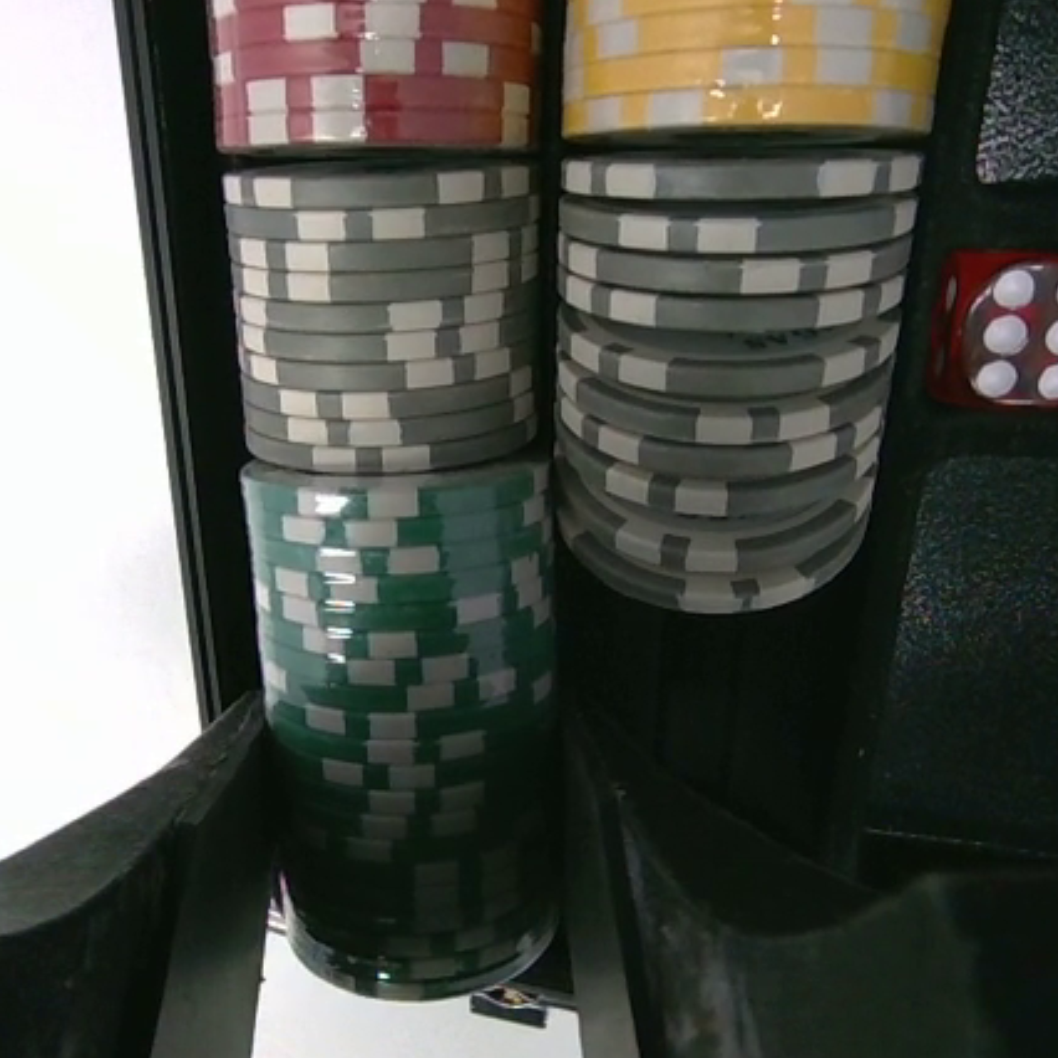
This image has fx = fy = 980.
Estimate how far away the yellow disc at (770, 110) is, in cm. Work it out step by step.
Physical size: about 3.7 cm
Edge pixels: (564, 112), (929, 109)
Size in pixels = sqrt((929 - 564)^2 + (112 - 109)^2) = 365 px
Distance = focal length * physical size / size in pixels = 980 * 3.7 / 365 = 9.9 cm
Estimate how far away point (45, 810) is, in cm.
22.4
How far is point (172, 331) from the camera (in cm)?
13.3
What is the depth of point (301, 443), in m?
0.118
